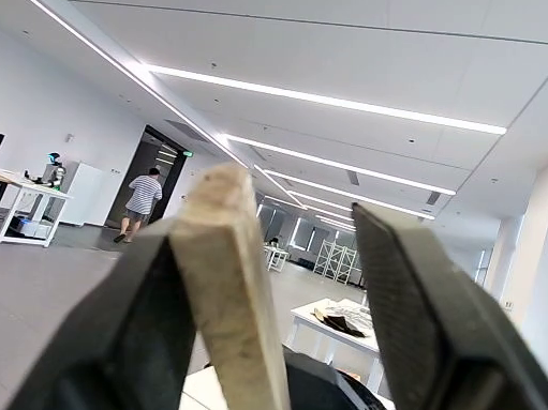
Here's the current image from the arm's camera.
the surface at (146,254) range from camera (centimetres): 6.6
the surface at (235,207) range from camera (centimetres): 7.5
the surface at (440,289) range from camera (centimetres): 6.8
the surface at (150,234) range from camera (centimetres): 7.2
the surface at (168,273) range from camera (centimetres): 6.6
the surface at (202,257) range from camera (centimetres): 6.9
the surface at (413,328) distance from lens (centimetres): 7.0
